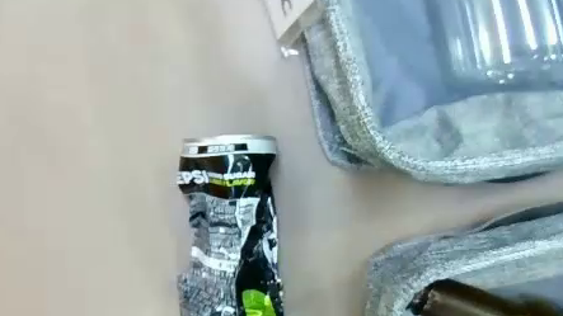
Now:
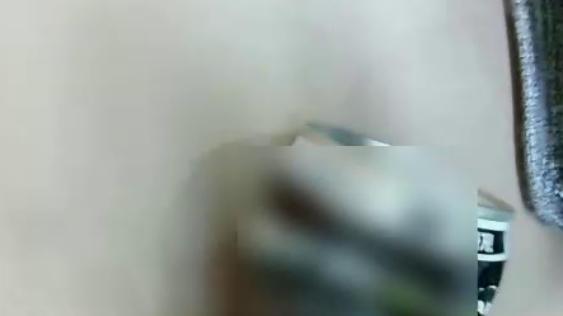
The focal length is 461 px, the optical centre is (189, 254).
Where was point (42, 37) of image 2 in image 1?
[103, 108]
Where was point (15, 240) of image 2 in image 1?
[89, 201]
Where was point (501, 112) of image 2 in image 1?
[307, 118]
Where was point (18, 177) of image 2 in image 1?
[92, 171]
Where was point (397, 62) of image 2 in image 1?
[250, 105]
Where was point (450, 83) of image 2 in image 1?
[277, 109]
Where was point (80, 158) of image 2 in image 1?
[120, 160]
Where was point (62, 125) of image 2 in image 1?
[112, 146]
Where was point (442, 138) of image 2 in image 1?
[277, 135]
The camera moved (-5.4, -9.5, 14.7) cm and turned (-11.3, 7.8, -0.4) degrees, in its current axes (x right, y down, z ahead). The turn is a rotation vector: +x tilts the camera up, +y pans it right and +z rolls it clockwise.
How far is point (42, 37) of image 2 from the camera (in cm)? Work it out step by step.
Match in image 1: (103, 108)
Lens distortion: too large to triangulate
Estimated depth ≈ 12.2 cm
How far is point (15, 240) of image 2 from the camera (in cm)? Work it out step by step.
Match in image 1: (89, 201)
Lens distortion: too large to triangulate
Estimated depth ≈ 14.8 cm
